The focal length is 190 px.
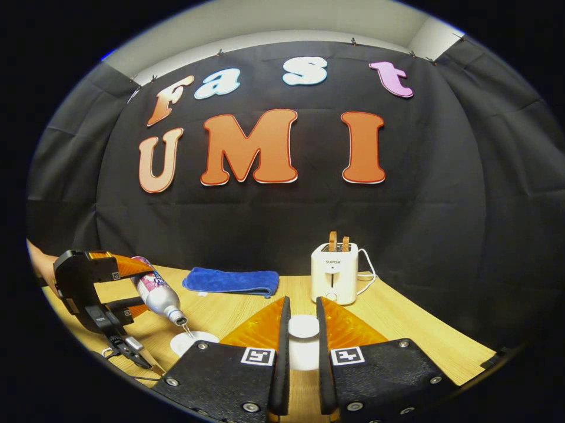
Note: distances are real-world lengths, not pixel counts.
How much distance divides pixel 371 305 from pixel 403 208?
396mm

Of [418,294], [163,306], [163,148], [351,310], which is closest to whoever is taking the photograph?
[163,306]

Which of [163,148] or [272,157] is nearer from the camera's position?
[272,157]

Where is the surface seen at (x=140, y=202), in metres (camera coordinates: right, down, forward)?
(-0.696, -0.052, 0.731)

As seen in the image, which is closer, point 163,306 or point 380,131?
point 163,306

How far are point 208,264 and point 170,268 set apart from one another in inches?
8.99

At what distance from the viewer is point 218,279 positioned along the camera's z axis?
0.604 m

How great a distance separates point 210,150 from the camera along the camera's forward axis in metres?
0.672

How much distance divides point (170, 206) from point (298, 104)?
0.693m

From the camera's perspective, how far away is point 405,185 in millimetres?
556

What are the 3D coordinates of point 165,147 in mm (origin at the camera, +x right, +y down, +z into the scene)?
(-548, -337, 705)

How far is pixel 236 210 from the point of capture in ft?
2.223

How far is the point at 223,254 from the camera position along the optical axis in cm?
70.1

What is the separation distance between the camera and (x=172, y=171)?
0.698 metres

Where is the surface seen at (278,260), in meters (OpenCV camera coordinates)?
(-0.018, 0.205, 0.675)

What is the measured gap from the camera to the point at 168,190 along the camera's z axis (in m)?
0.706

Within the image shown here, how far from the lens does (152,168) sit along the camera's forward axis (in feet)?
2.371

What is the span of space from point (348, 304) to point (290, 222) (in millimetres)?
359

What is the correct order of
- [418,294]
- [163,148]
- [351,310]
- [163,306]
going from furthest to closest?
[163,148] > [418,294] > [351,310] > [163,306]

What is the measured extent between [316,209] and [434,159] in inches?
19.55

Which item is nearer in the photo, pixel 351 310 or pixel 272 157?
pixel 351 310

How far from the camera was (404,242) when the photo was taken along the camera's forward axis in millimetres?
573

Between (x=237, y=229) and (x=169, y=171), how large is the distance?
425mm
